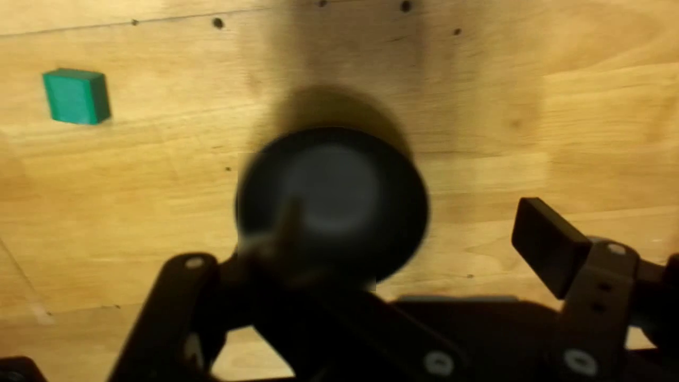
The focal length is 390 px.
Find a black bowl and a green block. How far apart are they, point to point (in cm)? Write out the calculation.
Black bowl: at (333, 183), depth ≈ 36.2 cm
Green block: at (76, 98), depth ≈ 33.0 cm
Offset across the image ≈ 22.8 cm
Depth offset = 36.2 - 33.0 = 3.2 cm
Distance = √(offset across the image² + depth offset²) = √(22.8² + 3.2²) = 23.0 cm
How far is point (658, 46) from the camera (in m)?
0.324
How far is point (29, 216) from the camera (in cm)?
40.1
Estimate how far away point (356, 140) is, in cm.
32.8
